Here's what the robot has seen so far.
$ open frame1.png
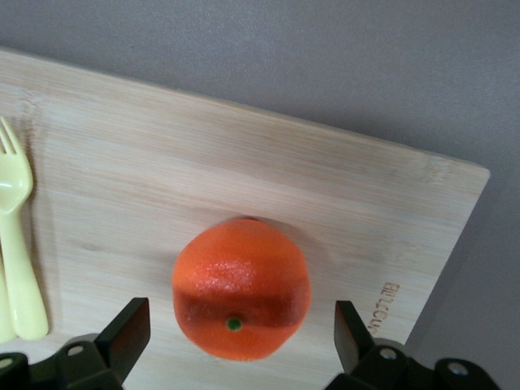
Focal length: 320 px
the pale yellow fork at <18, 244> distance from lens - 19.7 centimeters
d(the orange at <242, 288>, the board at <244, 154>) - 7.3 centimeters
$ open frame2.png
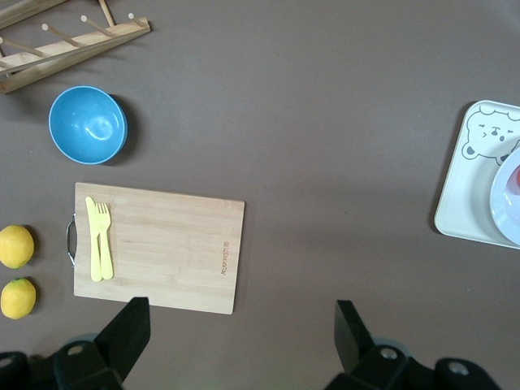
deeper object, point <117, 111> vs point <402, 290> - point <402, 290>
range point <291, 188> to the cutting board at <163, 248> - 28.0 centimeters
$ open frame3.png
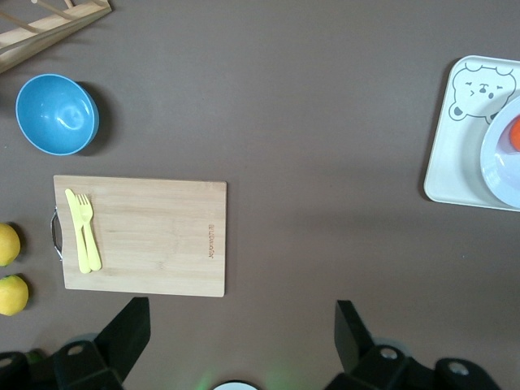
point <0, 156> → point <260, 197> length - 50.5 centimeters
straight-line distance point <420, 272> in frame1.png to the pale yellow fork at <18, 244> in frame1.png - 25.6 centimeters
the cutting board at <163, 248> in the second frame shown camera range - 62.7 centimeters
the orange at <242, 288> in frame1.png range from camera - 14.9 centimeters
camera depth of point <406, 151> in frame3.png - 59.4 centimeters
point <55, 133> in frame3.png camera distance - 56.8 centimeters
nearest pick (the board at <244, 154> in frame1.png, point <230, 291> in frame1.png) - point <230, 291> in frame1.png
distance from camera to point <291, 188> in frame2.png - 62.0 centimeters
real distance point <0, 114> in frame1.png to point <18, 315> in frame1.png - 13.6 centimeters
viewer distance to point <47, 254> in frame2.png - 64.3 centimeters
